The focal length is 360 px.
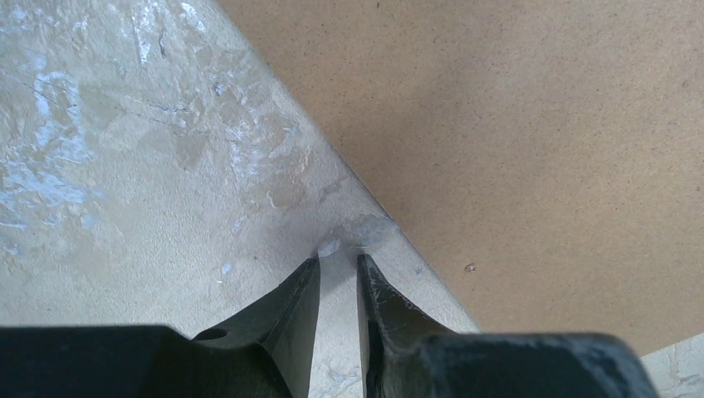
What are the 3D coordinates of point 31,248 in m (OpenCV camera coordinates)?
(-0.126, 0.018, 0.136)

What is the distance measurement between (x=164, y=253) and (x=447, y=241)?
11.4 cm

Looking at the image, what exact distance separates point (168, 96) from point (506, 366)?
120mm

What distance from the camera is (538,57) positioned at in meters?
0.114

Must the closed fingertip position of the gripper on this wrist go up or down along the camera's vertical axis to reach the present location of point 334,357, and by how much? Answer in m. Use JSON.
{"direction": "down", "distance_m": 0.053}

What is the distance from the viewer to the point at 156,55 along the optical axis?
0.107 m

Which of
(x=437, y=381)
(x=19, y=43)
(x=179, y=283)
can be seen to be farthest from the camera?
(x=179, y=283)

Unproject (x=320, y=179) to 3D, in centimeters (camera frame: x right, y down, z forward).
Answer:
(-1.3, -0.8, 13.1)

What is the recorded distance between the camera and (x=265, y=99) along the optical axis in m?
0.116

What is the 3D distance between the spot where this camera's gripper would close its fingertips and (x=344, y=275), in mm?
9

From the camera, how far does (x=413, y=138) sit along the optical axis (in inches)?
4.89

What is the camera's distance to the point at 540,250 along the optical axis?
0.151 metres

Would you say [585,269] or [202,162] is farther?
[585,269]

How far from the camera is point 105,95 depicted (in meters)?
0.112

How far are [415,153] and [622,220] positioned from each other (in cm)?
9.6

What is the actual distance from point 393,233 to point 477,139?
0.048 m

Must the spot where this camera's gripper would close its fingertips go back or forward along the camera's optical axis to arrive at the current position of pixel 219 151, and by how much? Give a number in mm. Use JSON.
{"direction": "back", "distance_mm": 25}

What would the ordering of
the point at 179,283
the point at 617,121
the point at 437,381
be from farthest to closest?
the point at 179,283
the point at 617,121
the point at 437,381

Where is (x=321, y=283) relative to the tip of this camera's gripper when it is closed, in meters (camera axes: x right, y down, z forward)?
(-0.008, 0.011, 0.007)

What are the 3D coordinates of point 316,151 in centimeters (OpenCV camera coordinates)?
(-1.4, -1.8, 12.6)

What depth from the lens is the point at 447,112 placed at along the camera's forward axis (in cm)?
12.0

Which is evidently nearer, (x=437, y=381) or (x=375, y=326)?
(x=437, y=381)

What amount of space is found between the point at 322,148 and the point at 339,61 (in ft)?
0.098

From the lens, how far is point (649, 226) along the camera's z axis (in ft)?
0.498

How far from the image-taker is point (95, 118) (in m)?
0.115

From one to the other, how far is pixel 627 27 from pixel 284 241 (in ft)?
0.457
